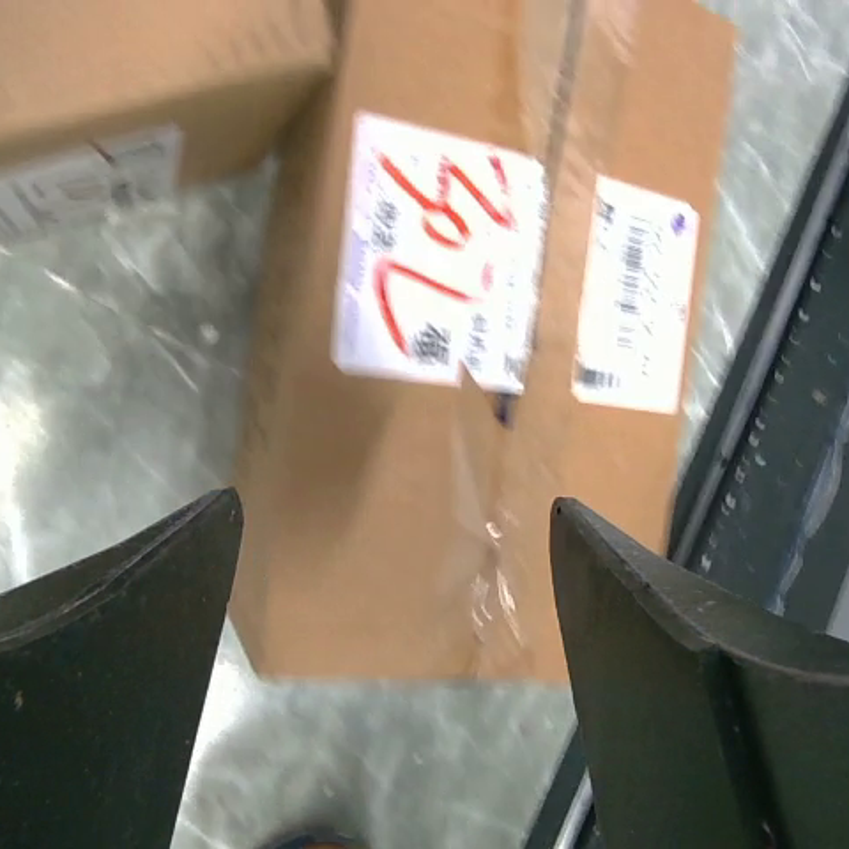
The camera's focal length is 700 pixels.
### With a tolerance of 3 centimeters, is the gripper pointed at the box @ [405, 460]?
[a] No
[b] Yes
a

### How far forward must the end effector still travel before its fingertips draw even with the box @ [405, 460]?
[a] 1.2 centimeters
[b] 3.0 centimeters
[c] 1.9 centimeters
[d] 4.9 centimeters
d

